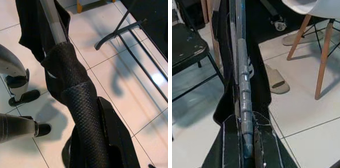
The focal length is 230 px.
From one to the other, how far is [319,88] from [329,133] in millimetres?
224

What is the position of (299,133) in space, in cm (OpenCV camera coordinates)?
(19.8, 23.4, 109.4)

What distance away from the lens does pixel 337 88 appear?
1.247m

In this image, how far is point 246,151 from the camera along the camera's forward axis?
81 millimetres

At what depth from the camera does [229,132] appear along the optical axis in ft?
0.278

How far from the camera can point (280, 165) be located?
7.2 centimetres

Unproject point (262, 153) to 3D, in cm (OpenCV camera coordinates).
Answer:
(0.2, 2.3, 7.5)

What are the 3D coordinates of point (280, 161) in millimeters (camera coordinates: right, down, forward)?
(8, 25, 74)

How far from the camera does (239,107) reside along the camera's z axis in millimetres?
103

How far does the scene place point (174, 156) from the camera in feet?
3.312

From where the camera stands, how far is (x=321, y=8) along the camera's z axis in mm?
882

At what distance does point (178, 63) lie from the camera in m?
0.953

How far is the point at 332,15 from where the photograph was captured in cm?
90.3
